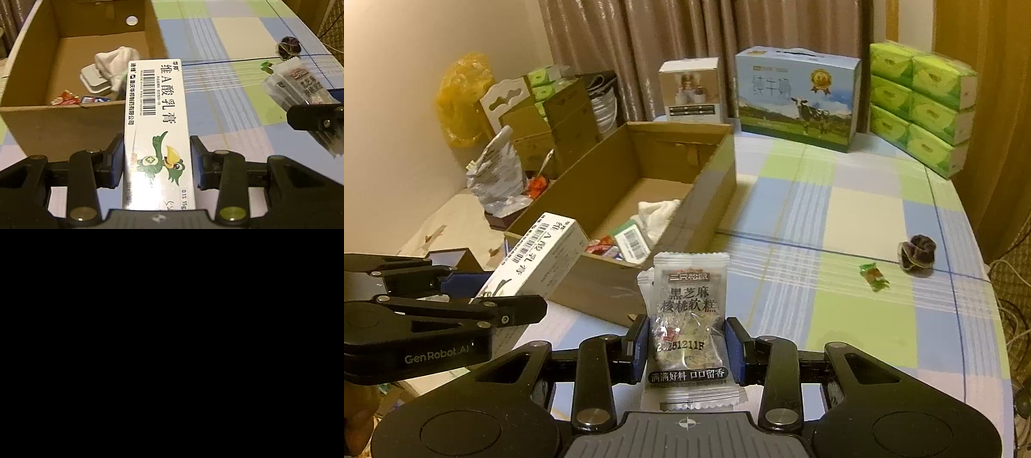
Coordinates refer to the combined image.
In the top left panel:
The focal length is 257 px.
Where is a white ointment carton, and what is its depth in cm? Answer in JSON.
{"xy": [157, 121], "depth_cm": 15.1}
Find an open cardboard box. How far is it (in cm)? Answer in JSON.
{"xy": [83, 116], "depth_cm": 27.5}
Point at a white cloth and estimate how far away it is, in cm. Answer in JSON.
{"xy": [114, 61], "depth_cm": 42.0}
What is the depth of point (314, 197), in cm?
5.9
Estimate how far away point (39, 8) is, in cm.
43.1
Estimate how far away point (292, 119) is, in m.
0.171
